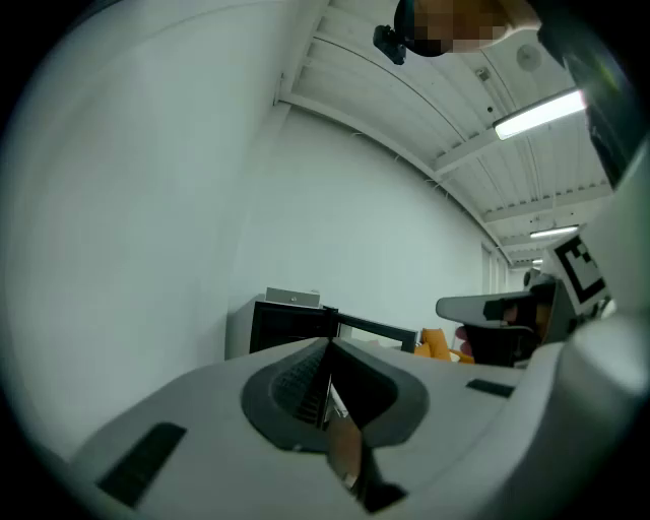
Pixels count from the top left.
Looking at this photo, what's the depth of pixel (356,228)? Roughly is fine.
1.3m
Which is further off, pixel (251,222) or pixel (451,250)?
Pixel (451,250)
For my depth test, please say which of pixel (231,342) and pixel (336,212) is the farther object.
Pixel (336,212)
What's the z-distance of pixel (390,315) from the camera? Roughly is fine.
1.3m
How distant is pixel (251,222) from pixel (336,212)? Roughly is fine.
0.7m
